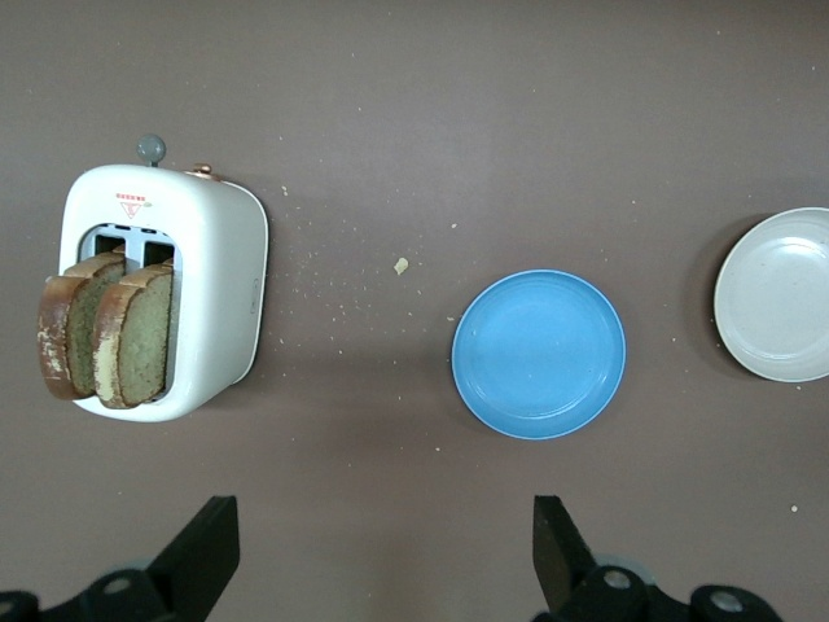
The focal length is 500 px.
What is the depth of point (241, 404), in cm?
60.4
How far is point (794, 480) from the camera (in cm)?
61.9
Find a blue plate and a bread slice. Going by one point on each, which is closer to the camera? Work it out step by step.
Blue plate: at (539, 340), depth ≈ 58.7 cm
Bread slice: at (70, 298), depth ≈ 35.5 cm
Comparison: 35.5 < 58.7
Closer: bread slice
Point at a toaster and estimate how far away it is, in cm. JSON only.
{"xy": [194, 219], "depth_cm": 41.6}
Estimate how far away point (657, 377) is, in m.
0.600
